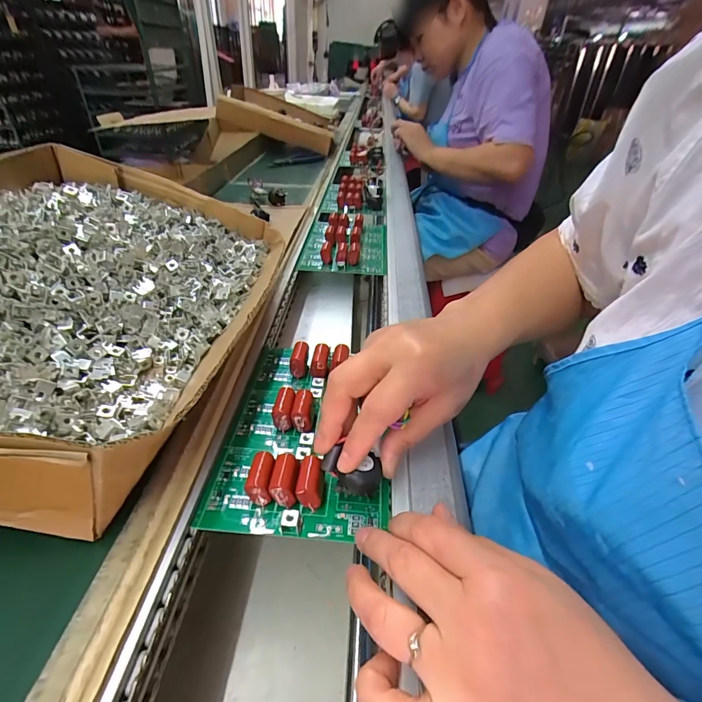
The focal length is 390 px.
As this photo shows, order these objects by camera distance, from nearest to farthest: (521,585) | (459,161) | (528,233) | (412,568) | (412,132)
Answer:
(521,585) < (412,568) < (459,161) < (412,132) < (528,233)

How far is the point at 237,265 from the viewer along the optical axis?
40.9 centimetres

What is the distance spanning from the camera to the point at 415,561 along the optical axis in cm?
18.7

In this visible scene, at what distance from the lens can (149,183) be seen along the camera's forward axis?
455 mm

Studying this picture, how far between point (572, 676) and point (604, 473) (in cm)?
9.8

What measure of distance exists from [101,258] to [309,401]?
0.228 m

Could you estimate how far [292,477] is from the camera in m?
0.248

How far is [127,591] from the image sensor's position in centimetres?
19.9

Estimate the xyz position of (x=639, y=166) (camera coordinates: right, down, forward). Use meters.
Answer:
(0.200, -0.127, 0.269)

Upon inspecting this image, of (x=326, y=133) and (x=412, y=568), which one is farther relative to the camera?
(x=326, y=133)

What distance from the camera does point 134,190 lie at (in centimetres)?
44.5

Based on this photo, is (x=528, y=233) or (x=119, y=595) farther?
(x=528, y=233)

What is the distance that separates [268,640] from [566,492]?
0.233m

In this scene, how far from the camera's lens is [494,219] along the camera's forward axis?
3.407ft

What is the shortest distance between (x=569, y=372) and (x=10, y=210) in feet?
1.614

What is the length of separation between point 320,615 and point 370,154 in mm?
1003

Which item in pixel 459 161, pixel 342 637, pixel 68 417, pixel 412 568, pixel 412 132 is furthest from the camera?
pixel 412 132

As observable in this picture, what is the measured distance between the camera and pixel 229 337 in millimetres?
341

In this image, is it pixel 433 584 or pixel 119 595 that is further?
pixel 119 595

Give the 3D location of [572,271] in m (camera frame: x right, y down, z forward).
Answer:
(0.202, -0.072, 0.355)

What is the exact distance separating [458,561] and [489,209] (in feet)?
3.403

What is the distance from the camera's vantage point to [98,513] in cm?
20.7

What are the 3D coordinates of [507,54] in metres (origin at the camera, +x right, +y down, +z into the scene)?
(0.339, -0.642, 0.843)
